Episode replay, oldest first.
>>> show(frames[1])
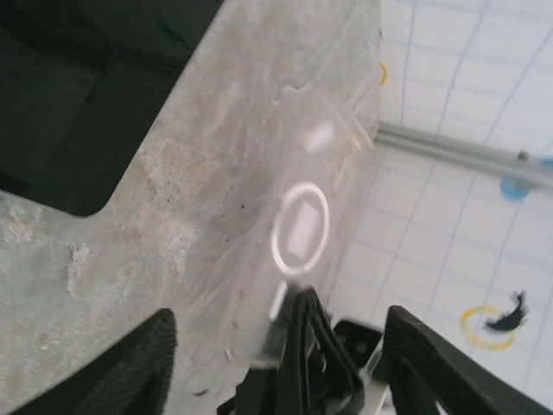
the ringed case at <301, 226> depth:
0.19 m
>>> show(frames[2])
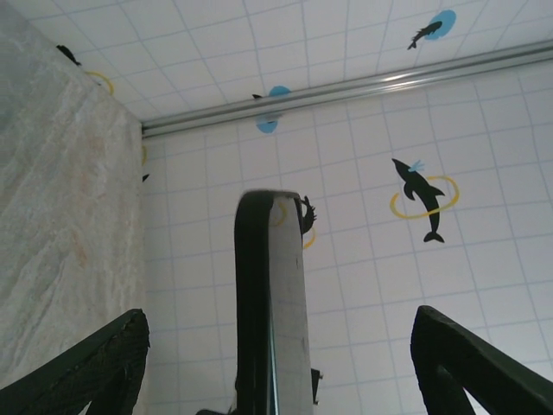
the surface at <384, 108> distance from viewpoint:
0.72 m
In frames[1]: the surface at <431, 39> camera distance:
0.45 m
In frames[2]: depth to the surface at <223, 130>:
0.77 m
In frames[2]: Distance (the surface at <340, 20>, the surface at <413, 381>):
0.64 m
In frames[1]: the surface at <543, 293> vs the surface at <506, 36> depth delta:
0.16 m
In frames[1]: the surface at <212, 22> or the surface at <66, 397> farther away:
the surface at <212, 22>
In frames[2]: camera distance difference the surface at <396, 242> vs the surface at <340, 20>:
0.11 m
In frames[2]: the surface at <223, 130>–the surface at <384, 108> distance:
0.36 m
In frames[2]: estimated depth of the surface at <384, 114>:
0.72 m
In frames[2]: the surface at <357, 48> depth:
0.63 m
